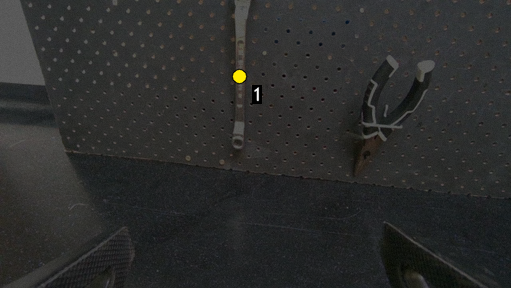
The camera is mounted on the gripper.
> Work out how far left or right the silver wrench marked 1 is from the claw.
Something like 3.0 cm left.
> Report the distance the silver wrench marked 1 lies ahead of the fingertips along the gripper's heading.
Approx. 25.3 cm.
